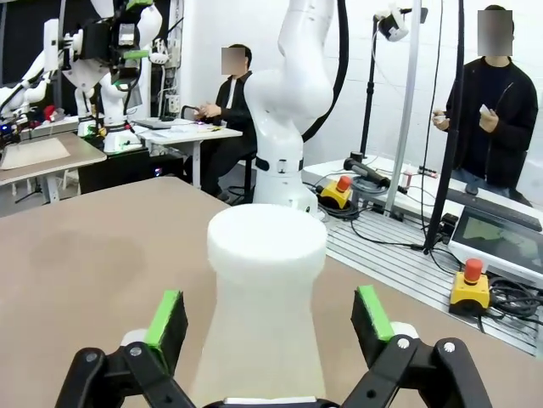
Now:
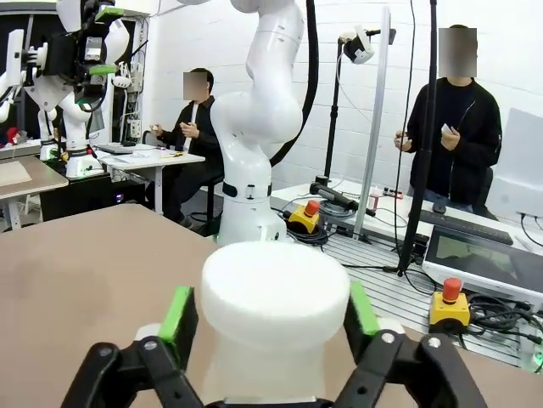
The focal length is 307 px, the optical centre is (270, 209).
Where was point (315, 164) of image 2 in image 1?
[353, 140]
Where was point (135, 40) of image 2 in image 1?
[171, 17]
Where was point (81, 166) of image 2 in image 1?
[119, 141]
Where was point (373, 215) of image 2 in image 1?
[405, 193]
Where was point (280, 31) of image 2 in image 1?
[310, 11]
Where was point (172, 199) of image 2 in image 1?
[210, 173]
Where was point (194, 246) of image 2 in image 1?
hidden
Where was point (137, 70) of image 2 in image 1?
[174, 46]
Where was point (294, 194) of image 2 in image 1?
[328, 169]
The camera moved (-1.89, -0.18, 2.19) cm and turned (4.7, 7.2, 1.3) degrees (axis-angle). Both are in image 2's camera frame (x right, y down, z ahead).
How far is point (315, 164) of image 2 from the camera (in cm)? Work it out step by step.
Match in image 1: (353, 140)
Lens distortion: small
Corrected for the turn = (353, 140) rotated by (-4.7, -7.2, -1.3) degrees = (311, 166)
Shift in x = 311 - 315 = -4 px, too small to triangulate
Depth by eye ≈ 277.6 cm
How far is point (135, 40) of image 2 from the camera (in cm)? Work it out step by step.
Match in image 1: (171, 17)
Lens distortion: too large to triangulate
Depth by eye ≈ 387.4 cm
